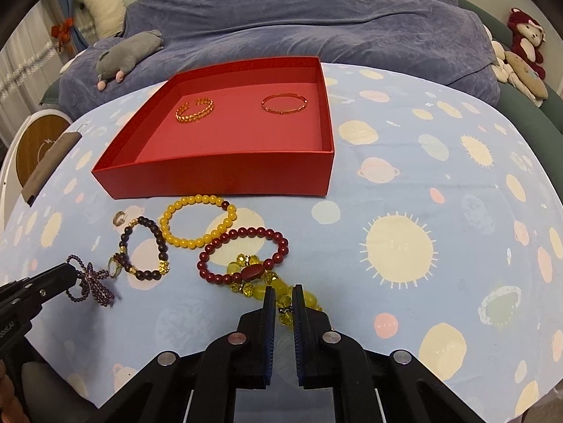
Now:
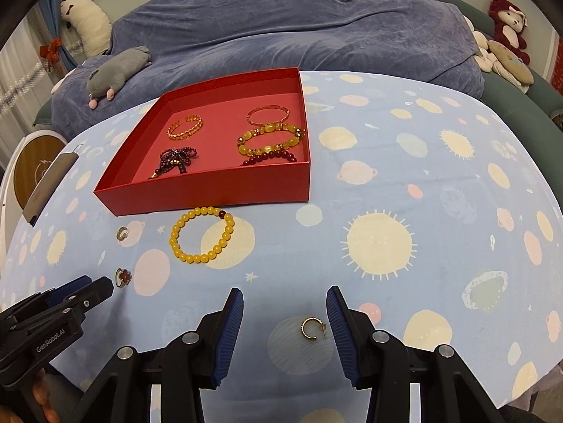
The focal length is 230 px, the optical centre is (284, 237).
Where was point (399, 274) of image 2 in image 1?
[418, 283]
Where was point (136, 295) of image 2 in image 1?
[129, 288]
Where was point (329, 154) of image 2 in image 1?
[349, 148]
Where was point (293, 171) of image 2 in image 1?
[314, 160]
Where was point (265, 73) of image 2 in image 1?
[284, 60]
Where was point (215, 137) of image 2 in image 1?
[227, 122]
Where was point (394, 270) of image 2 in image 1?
[413, 279]
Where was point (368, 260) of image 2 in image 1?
[388, 266]
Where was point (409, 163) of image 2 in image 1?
[431, 166]
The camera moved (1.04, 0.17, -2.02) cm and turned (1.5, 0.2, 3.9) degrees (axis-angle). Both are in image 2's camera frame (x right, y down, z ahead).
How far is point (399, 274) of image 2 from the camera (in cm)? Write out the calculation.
Same point in image 1: (418, 283)
Lens distortion: too large to triangulate
Depth ≈ 17.4 cm
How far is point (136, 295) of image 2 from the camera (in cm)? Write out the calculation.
Same point in image 1: (129, 288)
Lens distortion: too large to triangulate
Depth ≈ 18.4 cm
